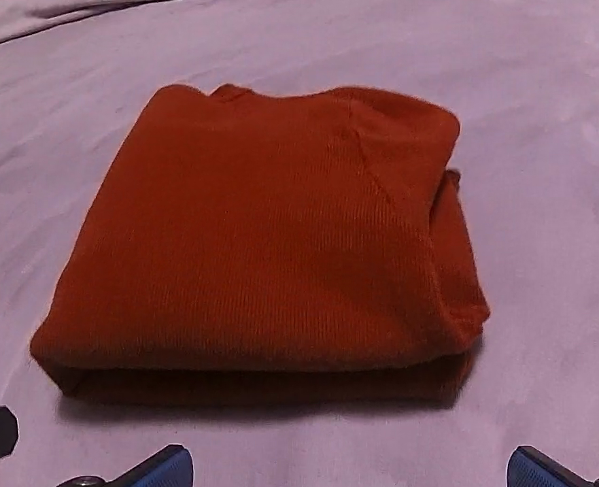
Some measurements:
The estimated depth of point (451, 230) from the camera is 264 mm.
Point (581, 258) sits 290 mm from the camera.
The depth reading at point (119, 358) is 231 mm.
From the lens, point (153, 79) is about 537 mm away.
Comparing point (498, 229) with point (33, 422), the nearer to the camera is point (33, 422).
